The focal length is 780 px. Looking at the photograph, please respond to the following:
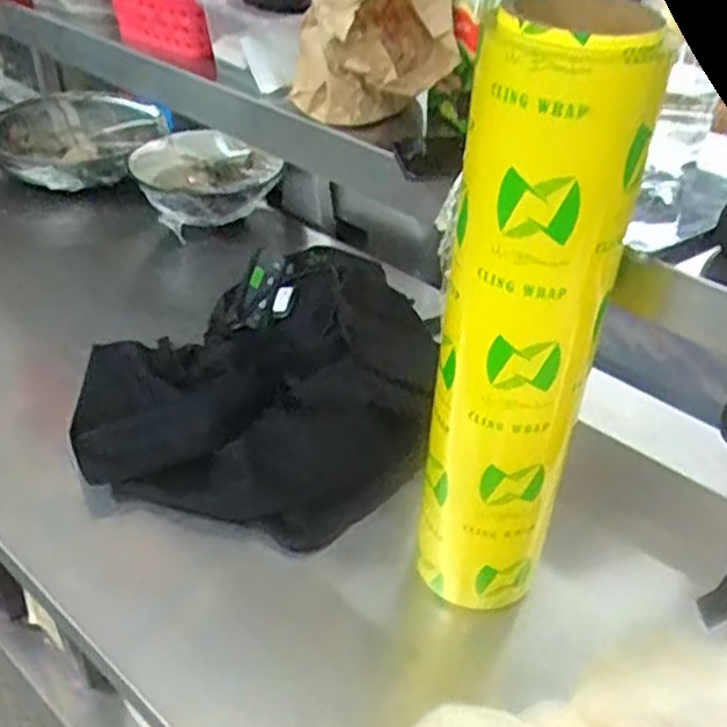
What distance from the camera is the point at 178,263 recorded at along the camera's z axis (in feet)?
3.799

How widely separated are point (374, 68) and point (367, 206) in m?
0.560

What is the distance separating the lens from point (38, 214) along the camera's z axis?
1284 mm

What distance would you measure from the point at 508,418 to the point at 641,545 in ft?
1.325

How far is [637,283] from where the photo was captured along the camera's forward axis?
0.585 meters

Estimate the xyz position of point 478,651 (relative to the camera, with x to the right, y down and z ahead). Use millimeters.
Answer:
(101, 252, 694)

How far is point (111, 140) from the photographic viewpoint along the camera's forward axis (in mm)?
1183

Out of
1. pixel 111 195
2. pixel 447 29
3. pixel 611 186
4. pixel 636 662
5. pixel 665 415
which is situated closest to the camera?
pixel 611 186

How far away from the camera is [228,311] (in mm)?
849

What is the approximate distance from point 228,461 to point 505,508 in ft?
0.893

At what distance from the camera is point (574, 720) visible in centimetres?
48.3

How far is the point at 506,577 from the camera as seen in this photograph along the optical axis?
2.054ft

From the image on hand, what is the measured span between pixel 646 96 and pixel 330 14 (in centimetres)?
27.7

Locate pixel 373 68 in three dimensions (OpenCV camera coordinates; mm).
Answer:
(7, -220, 579)

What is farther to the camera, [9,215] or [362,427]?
[9,215]

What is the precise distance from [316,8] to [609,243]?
0.319 metres

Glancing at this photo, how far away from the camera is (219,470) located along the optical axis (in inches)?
28.44

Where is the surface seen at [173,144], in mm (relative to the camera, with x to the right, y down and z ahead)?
(-281, -324, 1152)

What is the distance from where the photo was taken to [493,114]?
415 mm

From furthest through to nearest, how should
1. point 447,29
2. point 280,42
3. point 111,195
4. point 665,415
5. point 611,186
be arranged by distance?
point 111,195, point 665,415, point 280,42, point 447,29, point 611,186

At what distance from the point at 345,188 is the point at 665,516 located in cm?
59.6

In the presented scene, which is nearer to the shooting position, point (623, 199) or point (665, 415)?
point (623, 199)

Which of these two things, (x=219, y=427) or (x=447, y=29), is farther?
(x=219, y=427)
